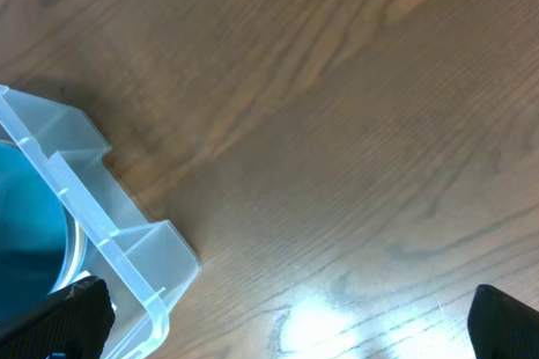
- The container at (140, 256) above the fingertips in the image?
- Yes.
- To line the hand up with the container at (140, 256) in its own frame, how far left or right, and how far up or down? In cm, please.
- Left 12.1 cm, down 12.0 cm.
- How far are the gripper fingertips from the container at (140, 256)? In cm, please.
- About 24.9 cm.
